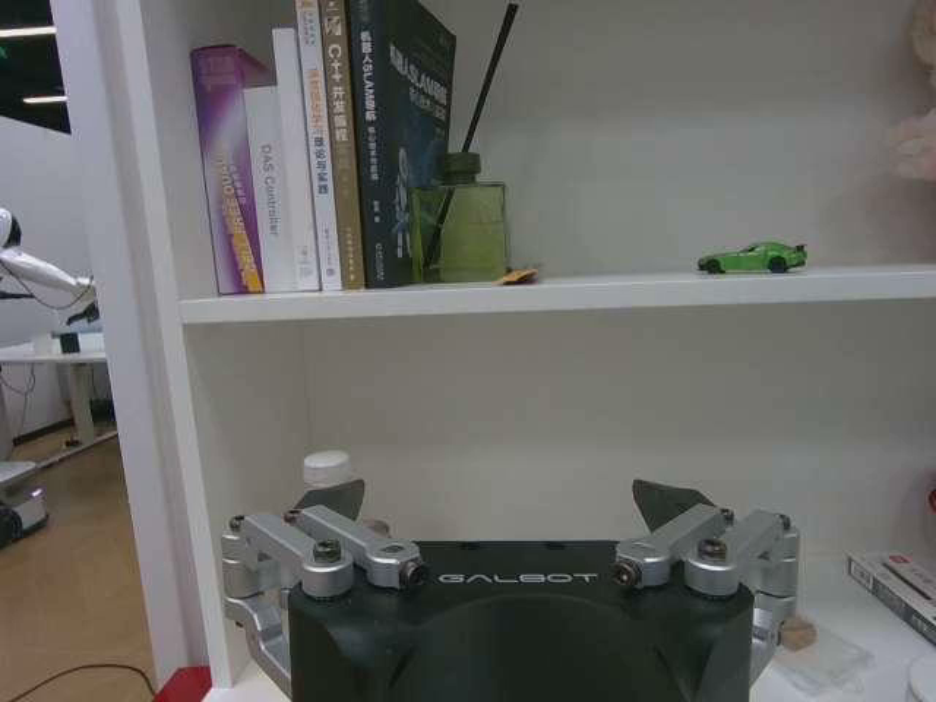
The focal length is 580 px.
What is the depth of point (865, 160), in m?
0.602
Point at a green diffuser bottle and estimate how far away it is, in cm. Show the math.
Location: (459, 215)
Edge pixels: (412, 219), (505, 215)
Apparent span = √((505 − 412)² + (219 − 215)²) = 93 px
Real span ≈ 8.7 cm
Depth = focal length × real span / apparent span = 580 × 8.7 / 93 = 54.3 cm
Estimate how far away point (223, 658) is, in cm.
50.4
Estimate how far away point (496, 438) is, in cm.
69.5
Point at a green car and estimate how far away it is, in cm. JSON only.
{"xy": [771, 256], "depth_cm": 45.7}
